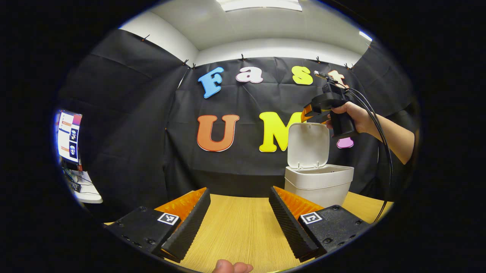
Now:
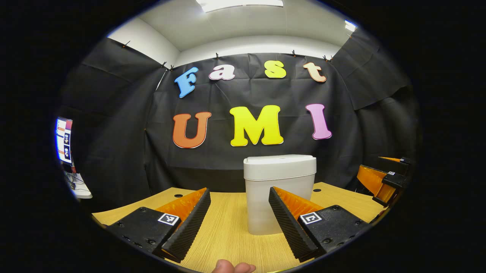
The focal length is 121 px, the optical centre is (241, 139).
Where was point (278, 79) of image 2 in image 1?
[306, 86]
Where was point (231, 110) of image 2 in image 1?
[260, 115]
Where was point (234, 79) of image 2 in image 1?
[262, 82]
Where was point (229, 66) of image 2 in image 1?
[256, 69]
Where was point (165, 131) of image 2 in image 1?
[188, 132]
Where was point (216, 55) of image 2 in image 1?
[241, 56]
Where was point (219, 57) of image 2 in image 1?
[244, 58]
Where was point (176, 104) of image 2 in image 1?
[200, 105]
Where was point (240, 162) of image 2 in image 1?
[269, 168]
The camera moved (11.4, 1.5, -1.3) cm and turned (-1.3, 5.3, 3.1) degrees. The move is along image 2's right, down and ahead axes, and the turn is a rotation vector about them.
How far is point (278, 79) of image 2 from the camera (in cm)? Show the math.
In image 1: (306, 86)
Lens distortion: too large to triangulate
Depth by eye ≈ 80.4 cm
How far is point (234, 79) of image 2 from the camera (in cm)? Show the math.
In image 1: (262, 82)
Lens distortion: too large to triangulate
Depth by eye ≈ 83.8 cm
